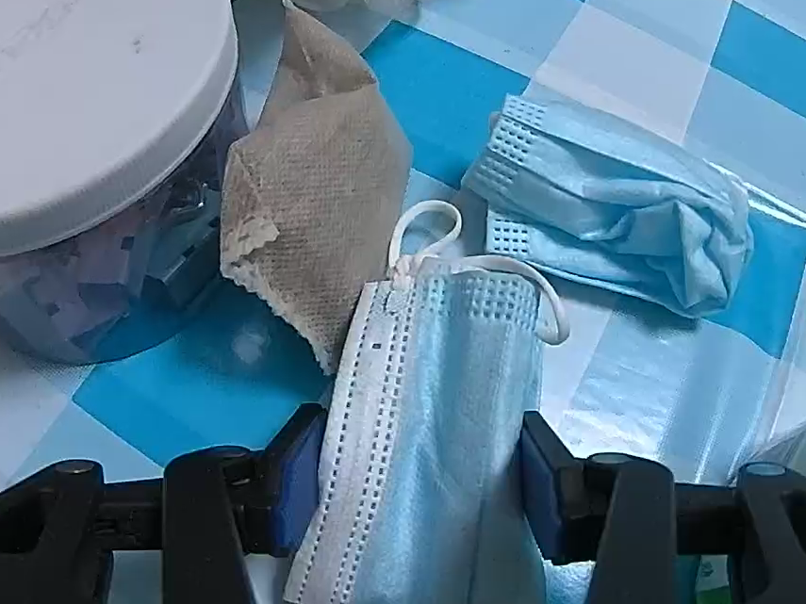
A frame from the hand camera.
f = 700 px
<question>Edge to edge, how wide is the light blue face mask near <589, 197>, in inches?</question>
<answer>1.8 inches.</answer>
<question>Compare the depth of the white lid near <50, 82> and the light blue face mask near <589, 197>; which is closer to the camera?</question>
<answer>The white lid.</answer>
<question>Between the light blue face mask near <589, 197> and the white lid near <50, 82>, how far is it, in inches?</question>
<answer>5.2 inches.</answer>
